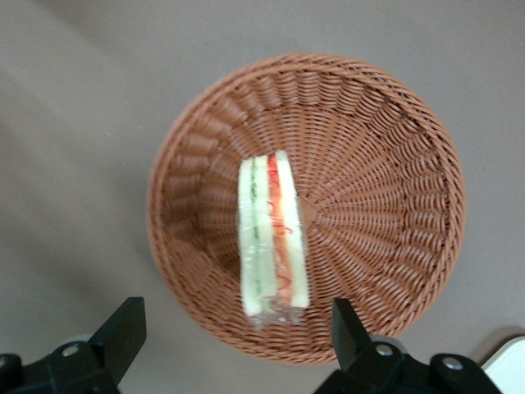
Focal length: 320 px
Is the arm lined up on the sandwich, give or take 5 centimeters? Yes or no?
yes
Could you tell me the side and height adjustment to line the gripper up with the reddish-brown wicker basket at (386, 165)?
right by 13.8 centimeters; up by 6.1 centimeters
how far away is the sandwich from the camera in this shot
25.5 centimeters
